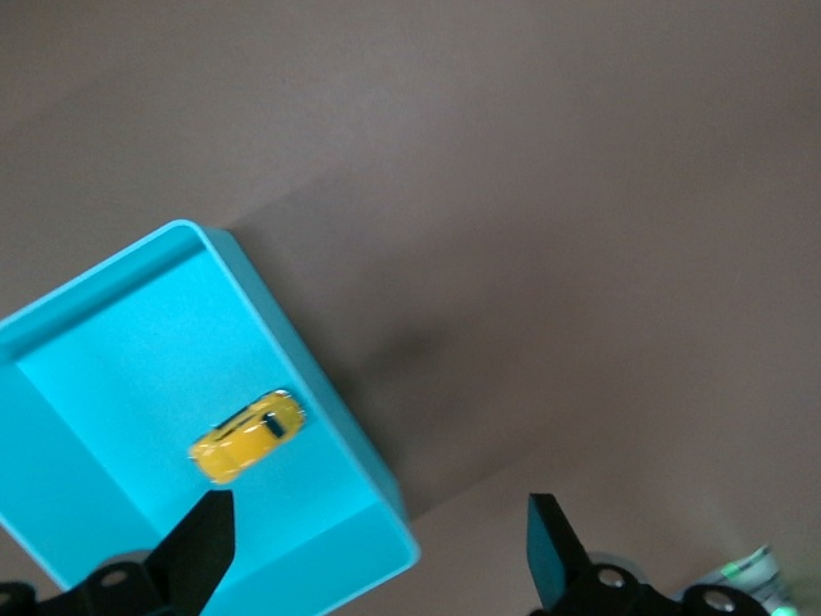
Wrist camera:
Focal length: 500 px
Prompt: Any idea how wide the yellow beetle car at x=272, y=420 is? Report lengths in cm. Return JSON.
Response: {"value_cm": 4.5}

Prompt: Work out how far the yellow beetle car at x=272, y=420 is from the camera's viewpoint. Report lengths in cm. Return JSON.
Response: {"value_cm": 41.7}

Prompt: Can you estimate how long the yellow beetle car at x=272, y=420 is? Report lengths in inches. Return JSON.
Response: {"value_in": 3.7}

